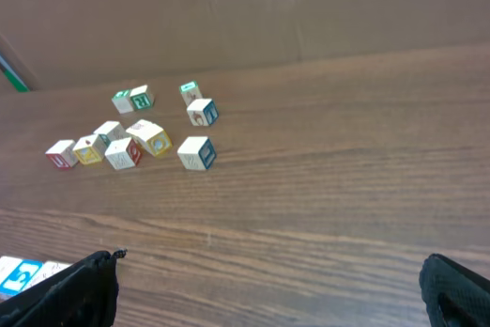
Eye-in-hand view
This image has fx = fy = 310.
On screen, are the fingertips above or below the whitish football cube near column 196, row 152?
below
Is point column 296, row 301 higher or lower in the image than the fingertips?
lower
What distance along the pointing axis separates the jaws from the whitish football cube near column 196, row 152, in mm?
around 255 mm
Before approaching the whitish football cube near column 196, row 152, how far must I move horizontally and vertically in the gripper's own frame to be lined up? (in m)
left: 0.095 m; down: 0.073 m
